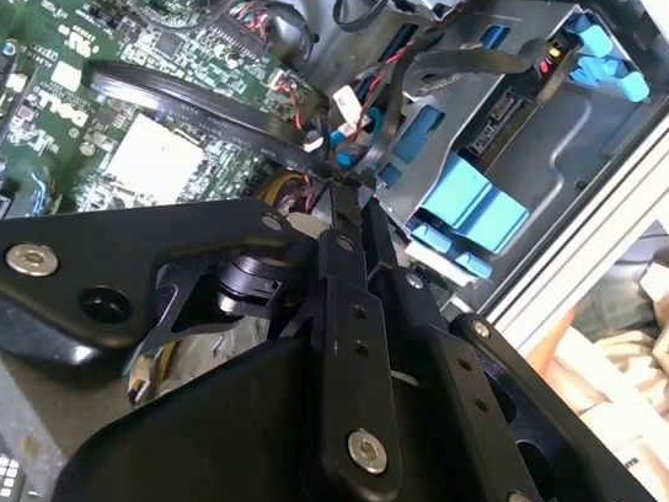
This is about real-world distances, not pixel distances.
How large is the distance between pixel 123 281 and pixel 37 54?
0.798 feet

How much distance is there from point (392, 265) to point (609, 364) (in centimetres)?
69.1

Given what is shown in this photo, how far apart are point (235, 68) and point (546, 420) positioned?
0.26m

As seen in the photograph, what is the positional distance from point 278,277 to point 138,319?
0.133ft

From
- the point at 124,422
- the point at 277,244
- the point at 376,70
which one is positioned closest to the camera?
the point at 124,422

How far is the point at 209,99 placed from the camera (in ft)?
0.49

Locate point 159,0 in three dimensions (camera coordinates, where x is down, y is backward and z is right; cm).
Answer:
(-13.6, -25.7, -9.5)

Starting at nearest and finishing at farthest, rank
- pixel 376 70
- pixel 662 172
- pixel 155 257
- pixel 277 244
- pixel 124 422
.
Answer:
1. pixel 124 422
2. pixel 155 257
3. pixel 277 244
4. pixel 662 172
5. pixel 376 70

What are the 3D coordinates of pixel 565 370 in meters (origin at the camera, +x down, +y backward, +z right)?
(0.175, -0.717, 0.337)

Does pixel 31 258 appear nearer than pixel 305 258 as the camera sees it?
Yes

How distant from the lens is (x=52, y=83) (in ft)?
0.85

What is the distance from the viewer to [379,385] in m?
0.08

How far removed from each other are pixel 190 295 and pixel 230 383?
33 millimetres

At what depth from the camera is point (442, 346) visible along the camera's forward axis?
94mm

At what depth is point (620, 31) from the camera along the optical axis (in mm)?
200

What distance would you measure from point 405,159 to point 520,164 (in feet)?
0.25

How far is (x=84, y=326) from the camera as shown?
0.212 ft

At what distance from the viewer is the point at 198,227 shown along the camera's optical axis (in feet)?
0.32

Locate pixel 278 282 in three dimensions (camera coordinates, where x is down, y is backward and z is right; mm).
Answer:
(7, -108, -12)

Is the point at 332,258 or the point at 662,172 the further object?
the point at 662,172

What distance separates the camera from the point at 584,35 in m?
0.19

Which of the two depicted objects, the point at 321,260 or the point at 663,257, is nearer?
the point at 321,260

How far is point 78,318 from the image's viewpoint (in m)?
0.07
